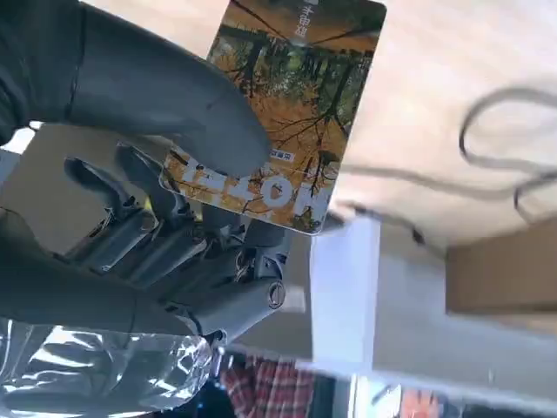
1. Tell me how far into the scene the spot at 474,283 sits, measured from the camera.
62.3 cm
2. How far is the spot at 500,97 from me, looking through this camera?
33.5 cm
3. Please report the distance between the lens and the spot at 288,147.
12.3 cm
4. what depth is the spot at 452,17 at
27.3 cm
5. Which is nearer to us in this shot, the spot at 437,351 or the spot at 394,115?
The spot at 394,115
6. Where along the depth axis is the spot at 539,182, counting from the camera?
45.2 cm
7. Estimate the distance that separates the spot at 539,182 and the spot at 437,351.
46.5 cm
